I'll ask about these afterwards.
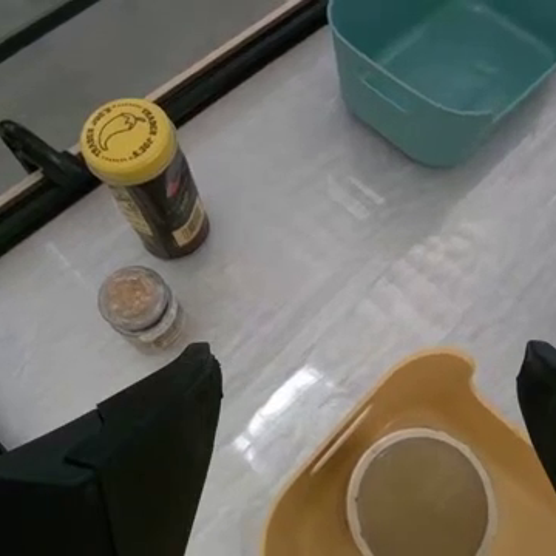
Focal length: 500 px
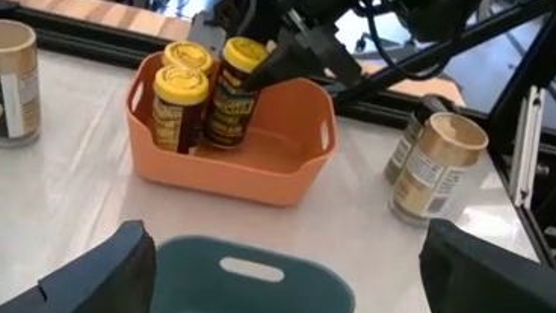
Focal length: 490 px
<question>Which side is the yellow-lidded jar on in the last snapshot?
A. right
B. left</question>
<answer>B.</answer>
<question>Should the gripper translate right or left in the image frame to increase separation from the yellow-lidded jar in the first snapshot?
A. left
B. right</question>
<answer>B.</answer>
